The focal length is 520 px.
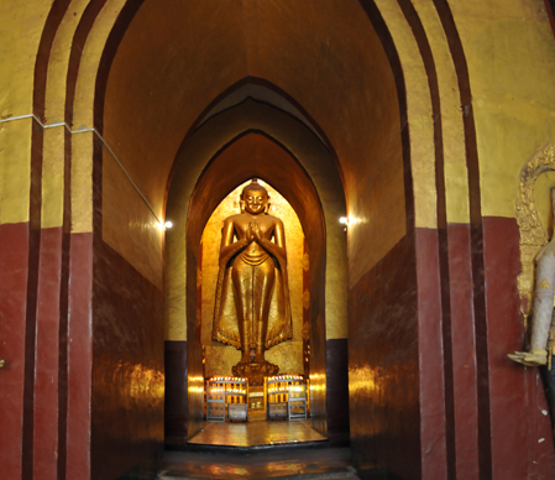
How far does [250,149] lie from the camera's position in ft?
27.9

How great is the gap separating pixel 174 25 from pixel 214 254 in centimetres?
559

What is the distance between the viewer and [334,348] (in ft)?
23.3

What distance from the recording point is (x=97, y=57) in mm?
3956

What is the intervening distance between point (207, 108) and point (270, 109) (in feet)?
5.32

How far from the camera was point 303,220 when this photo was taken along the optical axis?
914 cm

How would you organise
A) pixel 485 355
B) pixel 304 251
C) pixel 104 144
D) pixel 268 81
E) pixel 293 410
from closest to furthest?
pixel 485 355, pixel 104 144, pixel 268 81, pixel 293 410, pixel 304 251

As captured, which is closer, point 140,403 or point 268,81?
point 140,403

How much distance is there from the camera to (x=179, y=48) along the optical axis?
5086 mm

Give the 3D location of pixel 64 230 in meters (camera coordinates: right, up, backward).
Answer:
(-1.48, 0.06, -3.55)

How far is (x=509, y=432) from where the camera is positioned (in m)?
3.21

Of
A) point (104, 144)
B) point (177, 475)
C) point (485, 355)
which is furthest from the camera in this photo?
point (177, 475)

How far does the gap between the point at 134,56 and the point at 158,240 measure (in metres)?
1.84

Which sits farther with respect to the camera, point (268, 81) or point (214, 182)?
point (214, 182)

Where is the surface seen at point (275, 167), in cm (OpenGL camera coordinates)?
(-5, 121, -881)

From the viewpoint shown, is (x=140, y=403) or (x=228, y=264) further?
(x=228, y=264)

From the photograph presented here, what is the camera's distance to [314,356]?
7.94 metres

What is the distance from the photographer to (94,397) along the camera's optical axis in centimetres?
349

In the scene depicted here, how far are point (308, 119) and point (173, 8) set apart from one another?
228 cm

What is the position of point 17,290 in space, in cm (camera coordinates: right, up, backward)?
(-168, -32, -328)

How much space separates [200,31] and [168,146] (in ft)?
3.94

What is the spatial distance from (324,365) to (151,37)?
4659 millimetres

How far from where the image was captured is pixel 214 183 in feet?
28.0
